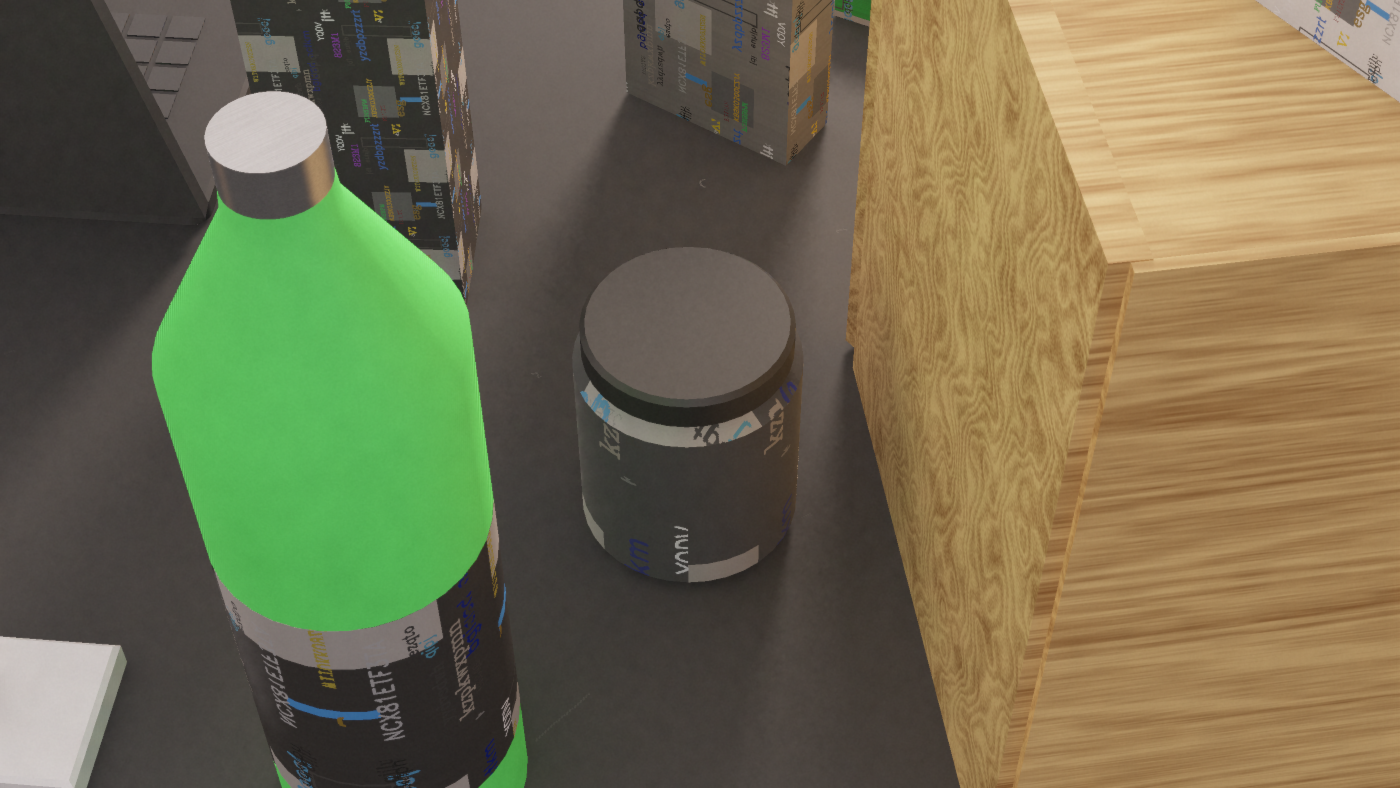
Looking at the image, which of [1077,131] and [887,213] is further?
[887,213]

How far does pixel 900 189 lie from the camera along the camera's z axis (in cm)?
72.6

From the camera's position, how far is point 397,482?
0.557m

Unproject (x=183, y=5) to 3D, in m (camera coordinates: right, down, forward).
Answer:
(-0.255, -0.192, 1.009)

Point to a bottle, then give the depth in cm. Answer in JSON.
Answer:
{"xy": [340, 472], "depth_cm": 54.4}

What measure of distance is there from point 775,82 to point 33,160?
0.325 m

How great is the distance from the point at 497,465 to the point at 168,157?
0.643ft

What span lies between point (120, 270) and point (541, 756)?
0.317 meters

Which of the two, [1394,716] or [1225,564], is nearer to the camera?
[1225,564]

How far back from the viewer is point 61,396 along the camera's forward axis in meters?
0.861

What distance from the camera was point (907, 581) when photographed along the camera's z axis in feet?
2.617

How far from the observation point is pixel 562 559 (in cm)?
80.5

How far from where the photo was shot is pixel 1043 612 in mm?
601

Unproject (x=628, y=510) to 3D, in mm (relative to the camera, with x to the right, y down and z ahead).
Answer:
(-27, 44, 766)

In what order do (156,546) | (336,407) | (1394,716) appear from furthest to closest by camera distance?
(156,546) → (1394,716) → (336,407)

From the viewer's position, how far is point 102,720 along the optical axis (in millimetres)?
750

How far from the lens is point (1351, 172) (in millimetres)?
509

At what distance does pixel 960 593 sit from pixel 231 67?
476 millimetres
